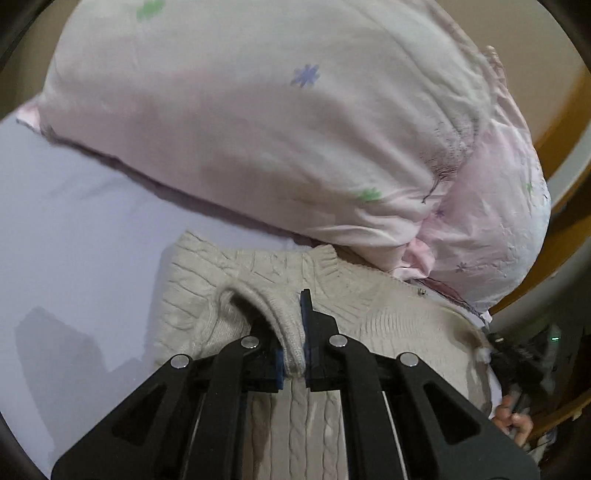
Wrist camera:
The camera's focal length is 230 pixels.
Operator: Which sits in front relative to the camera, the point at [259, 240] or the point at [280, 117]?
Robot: the point at [280, 117]
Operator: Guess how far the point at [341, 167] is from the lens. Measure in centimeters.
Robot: 19.1 cm
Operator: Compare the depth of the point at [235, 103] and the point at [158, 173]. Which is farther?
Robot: the point at [158, 173]
